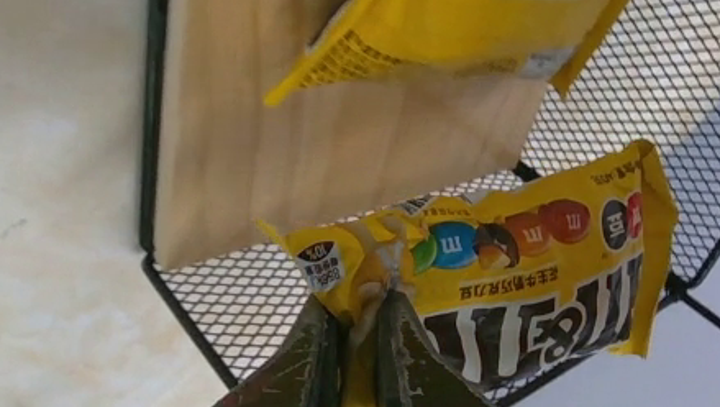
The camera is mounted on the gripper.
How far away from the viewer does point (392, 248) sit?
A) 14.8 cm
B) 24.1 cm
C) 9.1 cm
A) 14.8 cm

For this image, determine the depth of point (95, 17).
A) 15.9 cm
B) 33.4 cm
A) 15.9 cm

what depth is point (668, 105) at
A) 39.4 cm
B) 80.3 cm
A) 39.4 cm

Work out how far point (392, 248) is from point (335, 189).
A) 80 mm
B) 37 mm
A) 80 mm

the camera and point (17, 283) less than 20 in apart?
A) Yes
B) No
A) Yes

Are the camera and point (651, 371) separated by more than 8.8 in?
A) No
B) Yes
B) Yes

